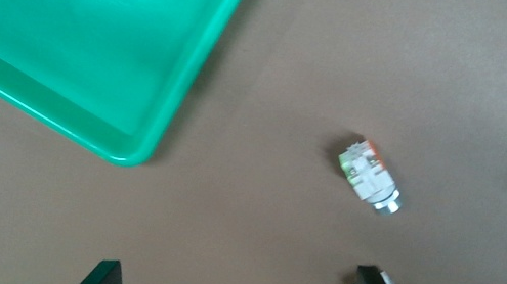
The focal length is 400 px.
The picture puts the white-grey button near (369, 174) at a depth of 32.2 centimetres.
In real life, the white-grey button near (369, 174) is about 6.8 centimetres long.
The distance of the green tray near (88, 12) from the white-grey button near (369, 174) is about 26.7 centimetres.
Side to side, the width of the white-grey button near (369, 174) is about 3.1 centimetres.
